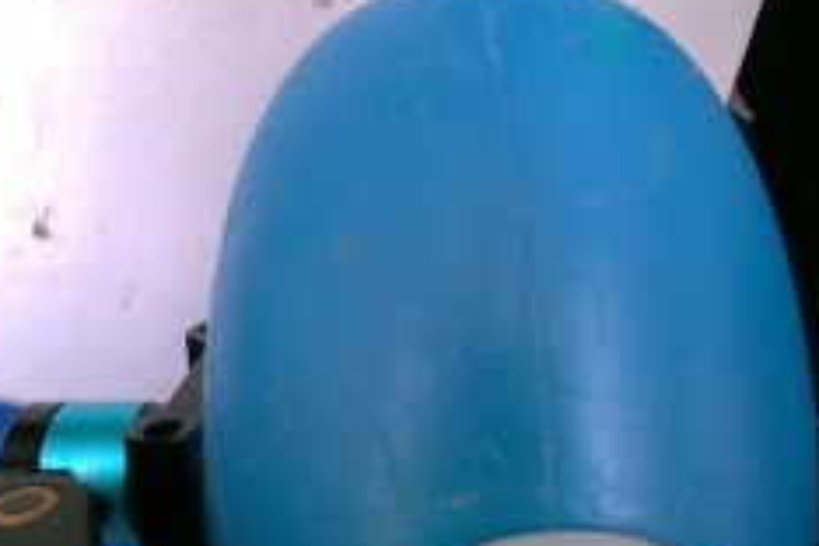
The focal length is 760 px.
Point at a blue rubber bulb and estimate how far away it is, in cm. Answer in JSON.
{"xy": [509, 355], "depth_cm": 7.0}
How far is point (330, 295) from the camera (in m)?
0.07
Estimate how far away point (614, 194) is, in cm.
7.6
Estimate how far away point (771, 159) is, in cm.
42.6
